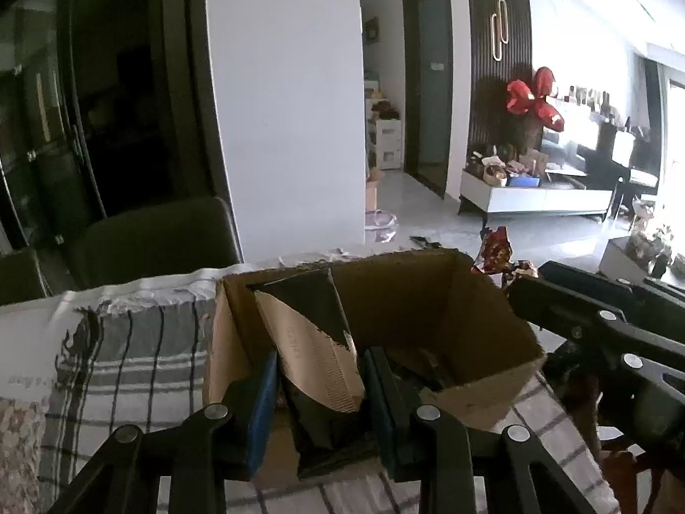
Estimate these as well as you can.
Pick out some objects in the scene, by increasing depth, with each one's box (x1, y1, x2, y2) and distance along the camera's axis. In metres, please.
red foil snack package: [471, 226, 512, 275], 0.124 m
cardboard box: [204, 249, 545, 487], 0.309 m
dark chair: [69, 197, 241, 288], 0.570 m
red balloon: [533, 98, 564, 132], 1.584 m
red balloon: [533, 67, 555, 98], 1.609 m
red balloon: [507, 79, 535, 115], 1.673 m
cardboard box: [365, 167, 383, 211], 1.752 m
blue box: [508, 174, 540, 187], 1.816 m
white tv cabinet: [460, 171, 613, 226], 1.879 m
white storage drawer: [369, 120, 402, 140], 3.067 m
white storage drawer: [375, 148, 402, 170], 3.276 m

